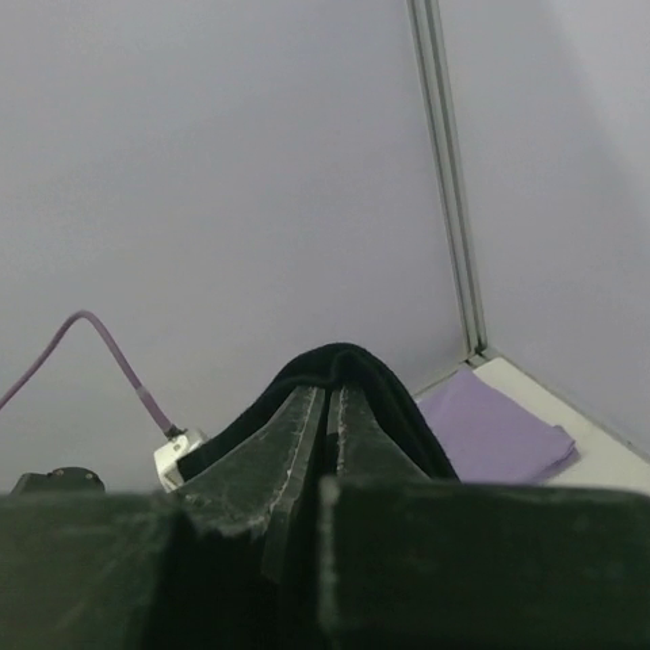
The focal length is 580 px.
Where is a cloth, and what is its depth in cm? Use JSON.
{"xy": [505, 447], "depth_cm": 83.2}
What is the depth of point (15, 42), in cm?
61.7
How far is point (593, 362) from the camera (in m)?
0.81
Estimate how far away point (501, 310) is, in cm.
97.5
